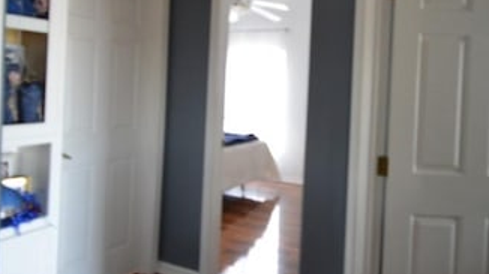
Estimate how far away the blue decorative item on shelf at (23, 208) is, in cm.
190.4
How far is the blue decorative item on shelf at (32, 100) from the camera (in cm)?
192.0
